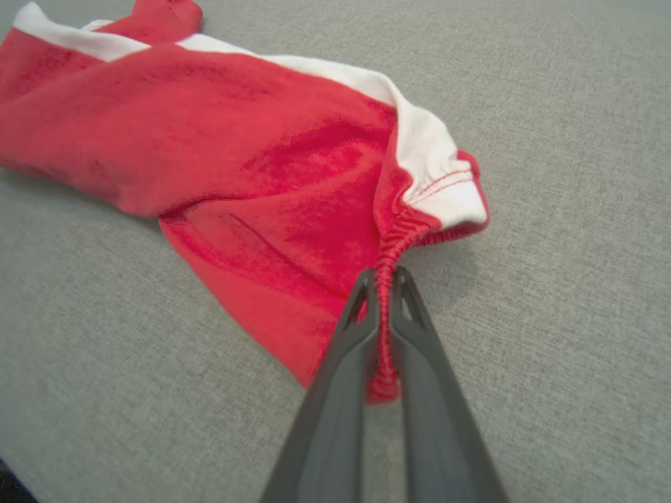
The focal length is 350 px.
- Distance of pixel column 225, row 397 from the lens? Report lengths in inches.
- 5.4in
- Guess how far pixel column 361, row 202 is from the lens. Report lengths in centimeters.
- 12.6cm
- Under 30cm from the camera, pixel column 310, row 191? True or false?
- True
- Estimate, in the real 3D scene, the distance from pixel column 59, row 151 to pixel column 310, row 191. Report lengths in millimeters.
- 128mm
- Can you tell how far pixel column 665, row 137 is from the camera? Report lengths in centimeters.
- 15.6cm
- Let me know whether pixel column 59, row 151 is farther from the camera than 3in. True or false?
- True
